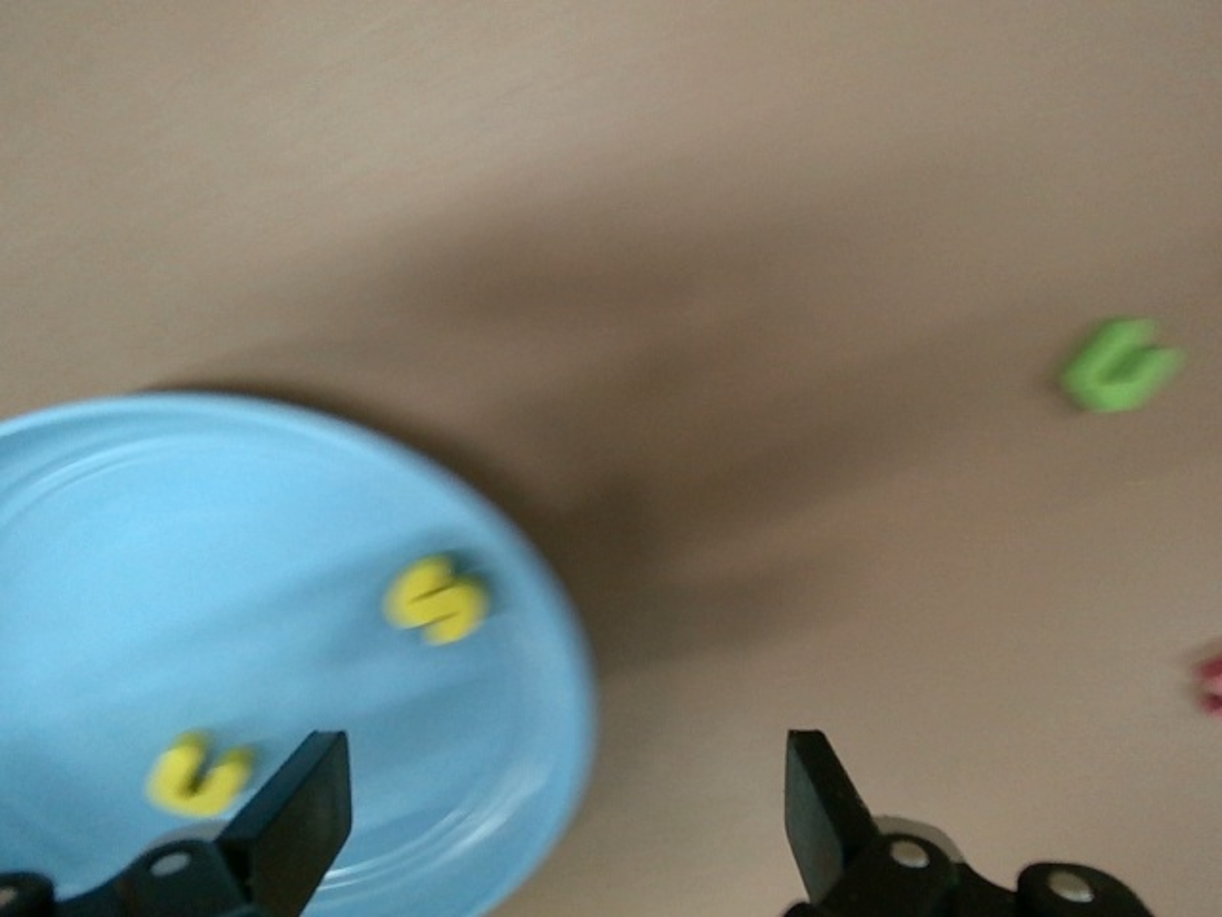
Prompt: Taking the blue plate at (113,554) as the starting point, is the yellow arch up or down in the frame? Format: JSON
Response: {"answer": "down"}

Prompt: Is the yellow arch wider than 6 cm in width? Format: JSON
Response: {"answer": false}

